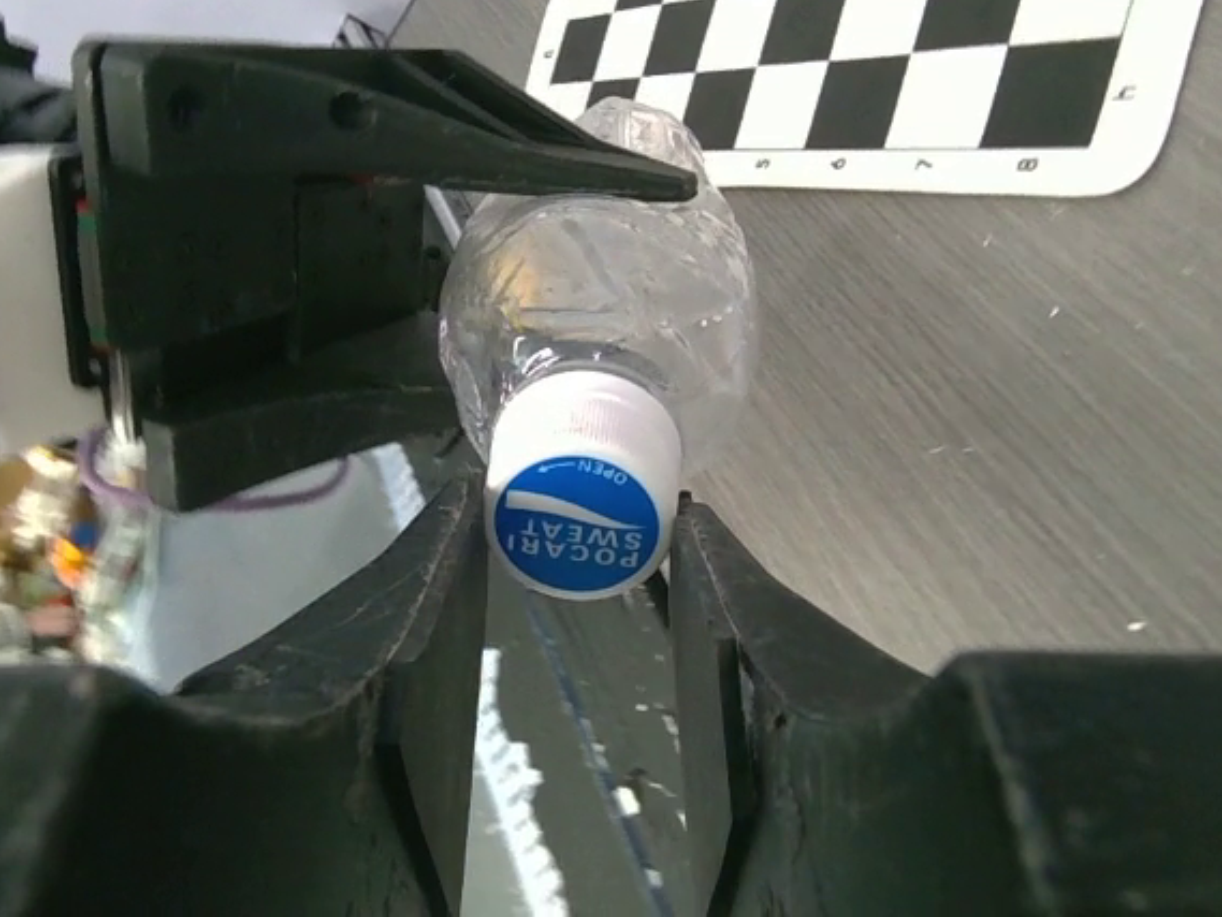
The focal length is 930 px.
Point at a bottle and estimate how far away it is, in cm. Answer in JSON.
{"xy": [598, 346], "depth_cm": 16.5}
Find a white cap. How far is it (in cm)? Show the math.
Pixel: (585, 449)
Endpoints: (573, 598), (592, 371)
Size in pixels = √((592 − 573)² + (598 − 371)²) = 228 px
Actual size ≈ 3.5 cm
Depth = focal length × actual size / size in pixels = 930 × 3.5 / 228 = 14.3 cm
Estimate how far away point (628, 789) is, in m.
0.365
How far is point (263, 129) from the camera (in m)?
0.178
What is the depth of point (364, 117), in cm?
18.9
